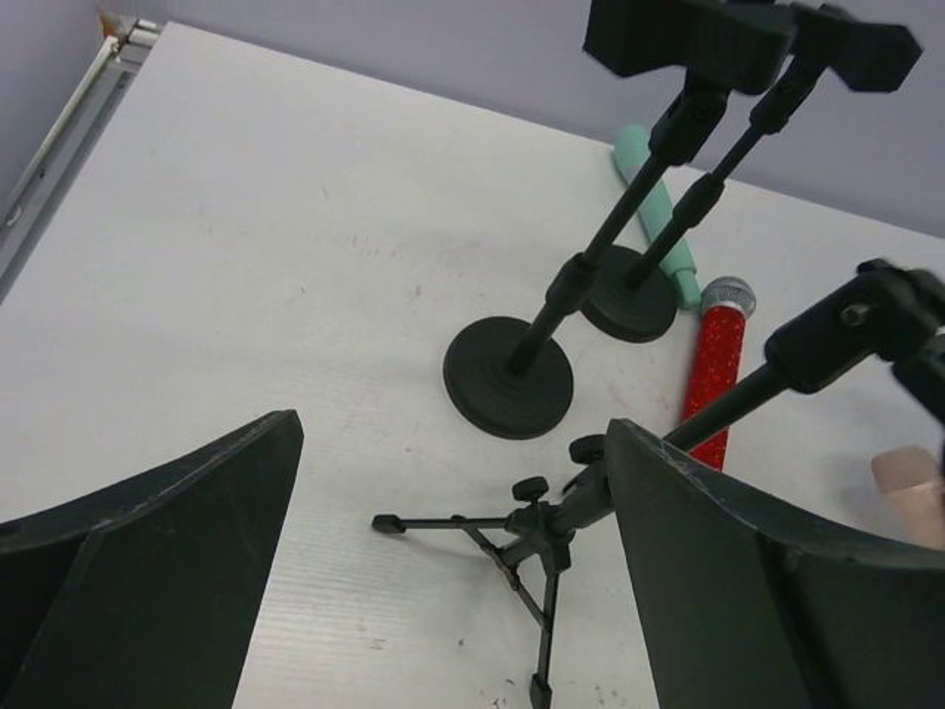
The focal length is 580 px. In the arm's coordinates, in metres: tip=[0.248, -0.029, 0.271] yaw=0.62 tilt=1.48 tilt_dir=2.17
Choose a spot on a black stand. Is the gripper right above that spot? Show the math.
Black stand: pixel (888, 313)
Where the gripper would land: (346, 610)
Error right in the image ~ 0.100 m
Error up in the image ~ 0.022 m
Image right, in the arm's axes = (cos(yaw), sin(yaw)) = (cos(0.62), sin(0.62)) = (0.814, 0.581)
Image up, in the arm's axes = (-sin(yaw), cos(yaw)) = (-0.581, 0.814)
Move = error right * image right + error up * image up = 0.100 * (0.814, 0.581) + 0.022 * (-0.581, 0.814) = (0.069, 0.076) m
Target = tip + move = (0.248, -0.029) + (0.069, 0.076) = (0.317, 0.047) m
Distance to move = sqrt(0.069**2 + 0.076**2) = 0.103 m
Lined up (within 0.02 m)? 0.103 >= 0.02, so no
